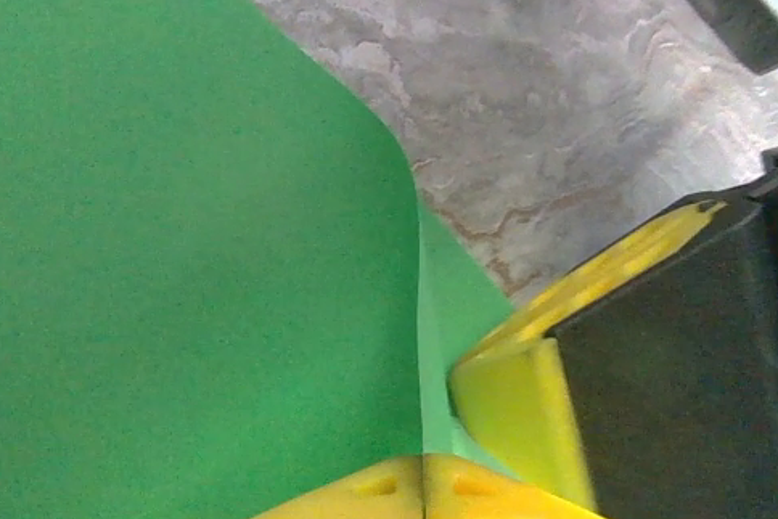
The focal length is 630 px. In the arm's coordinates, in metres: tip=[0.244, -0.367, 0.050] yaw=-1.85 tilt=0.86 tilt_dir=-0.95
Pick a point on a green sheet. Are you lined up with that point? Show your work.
Green sheet: pixel (172, 314)
Where the gripper would land, going straight down: (317, 465)
Error right in the image ≈ -0.030 m
Error up in the image ≈ 0.028 m
Image right, in the arm's axes = (cos(yaw), sin(yaw)) = (cos(-1.85), sin(-1.85)) = (-0.276, -0.961)
Image up, in the arm's axes = (-sin(yaw), cos(yaw)) = (0.961, -0.276)
Move = error right × image right + error up × image up = -0.030 × (-0.276, -0.961) + 0.028 × (0.961, -0.276) = (0.035, 0.021) m
Goal = tip + move = (0.244, -0.367) + (0.035, 0.021) = (0.279, -0.346) m
Distance to move = √(0.035² + 0.021²) = 0.041 m
Lined up (within 0.02 m)? 0.041 ≥ 0.02, so no
